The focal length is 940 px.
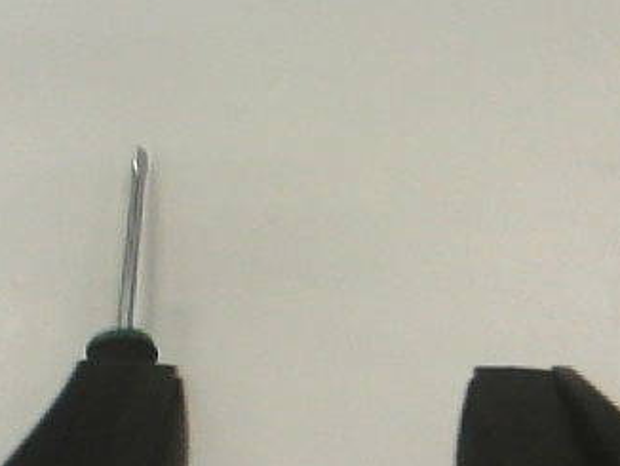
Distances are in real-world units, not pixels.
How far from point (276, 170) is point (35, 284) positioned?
4.39 inches

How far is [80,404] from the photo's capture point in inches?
3.84

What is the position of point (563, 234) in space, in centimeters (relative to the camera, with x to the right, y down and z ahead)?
(10.4, 0.1, 38.6)

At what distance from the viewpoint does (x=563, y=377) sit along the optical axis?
0.106 meters

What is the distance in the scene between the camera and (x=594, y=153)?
40.8cm

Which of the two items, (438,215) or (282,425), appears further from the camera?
(438,215)

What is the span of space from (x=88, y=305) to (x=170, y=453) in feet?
0.968

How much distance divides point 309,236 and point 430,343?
6.9cm

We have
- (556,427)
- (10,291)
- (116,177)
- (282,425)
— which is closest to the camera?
(556,427)

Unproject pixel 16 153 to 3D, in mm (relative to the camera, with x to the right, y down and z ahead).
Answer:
(-133, -37, 430)

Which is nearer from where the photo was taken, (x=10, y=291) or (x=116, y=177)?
(x=10, y=291)

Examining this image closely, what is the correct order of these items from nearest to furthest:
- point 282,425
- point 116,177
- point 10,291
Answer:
1. point 282,425
2. point 10,291
3. point 116,177

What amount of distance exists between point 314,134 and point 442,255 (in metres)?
0.085

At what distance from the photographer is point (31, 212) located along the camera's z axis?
0.411 m

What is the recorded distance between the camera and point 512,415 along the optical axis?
3.94 inches

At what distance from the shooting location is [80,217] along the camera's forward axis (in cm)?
40.7

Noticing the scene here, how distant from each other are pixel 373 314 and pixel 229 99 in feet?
0.435

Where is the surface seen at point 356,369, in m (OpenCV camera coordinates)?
(0.018, 0.052, 0.360)

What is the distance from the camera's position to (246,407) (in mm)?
354

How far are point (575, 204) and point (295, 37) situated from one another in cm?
16.0

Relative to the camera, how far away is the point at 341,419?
0.349 m

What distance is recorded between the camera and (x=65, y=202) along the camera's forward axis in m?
0.412

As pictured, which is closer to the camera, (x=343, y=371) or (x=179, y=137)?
(x=343, y=371)
